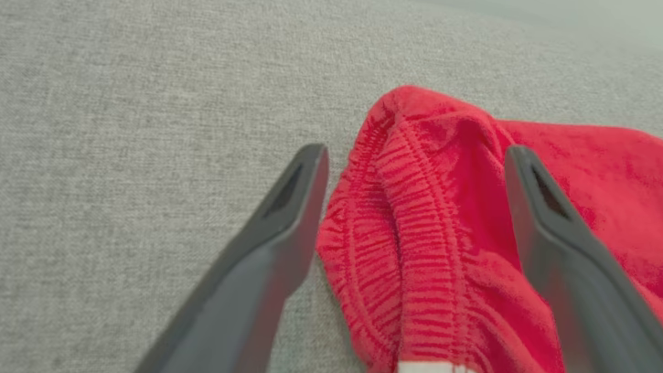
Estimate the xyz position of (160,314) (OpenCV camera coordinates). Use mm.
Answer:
(-47, 36, 139)

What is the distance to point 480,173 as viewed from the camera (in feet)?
0.423

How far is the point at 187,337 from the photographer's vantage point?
6.7 centimetres

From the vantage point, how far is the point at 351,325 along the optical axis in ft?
0.447

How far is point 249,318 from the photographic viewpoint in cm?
7.2

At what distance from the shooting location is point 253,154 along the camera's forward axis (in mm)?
177

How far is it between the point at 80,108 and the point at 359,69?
12.0 cm

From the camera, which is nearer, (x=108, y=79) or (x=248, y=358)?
(x=248, y=358)

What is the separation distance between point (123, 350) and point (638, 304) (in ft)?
0.409

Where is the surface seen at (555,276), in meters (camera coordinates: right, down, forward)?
(0.039, 0.016, 0.076)

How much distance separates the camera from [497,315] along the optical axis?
10.8cm

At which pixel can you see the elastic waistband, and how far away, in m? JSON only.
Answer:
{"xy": [403, 224], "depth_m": 0.131}

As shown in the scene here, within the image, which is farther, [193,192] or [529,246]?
[193,192]

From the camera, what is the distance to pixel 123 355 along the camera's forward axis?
13.1 centimetres

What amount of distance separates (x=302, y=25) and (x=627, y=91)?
0.231 meters

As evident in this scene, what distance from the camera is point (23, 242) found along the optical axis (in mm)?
143

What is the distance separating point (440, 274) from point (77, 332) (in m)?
0.098

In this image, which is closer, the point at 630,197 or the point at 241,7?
the point at 630,197
